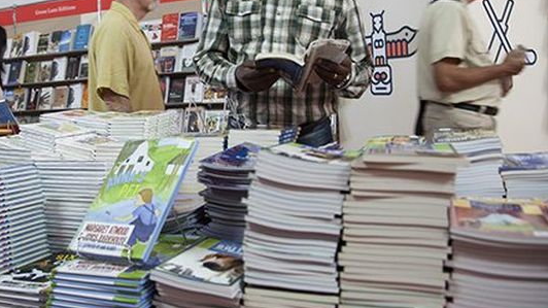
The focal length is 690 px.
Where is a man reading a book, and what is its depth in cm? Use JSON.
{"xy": [284, 28], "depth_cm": 232.3}
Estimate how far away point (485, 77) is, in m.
2.634
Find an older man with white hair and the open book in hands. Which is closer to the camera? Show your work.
Older man with white hair: at (461, 52), depth ~ 266.4 cm
Open book in hands: at (304, 66), depth ~ 191.3 cm
Comparison: 191.3 < 266.4
Closer: open book in hands
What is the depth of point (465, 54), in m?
2.717
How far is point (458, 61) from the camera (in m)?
2.680
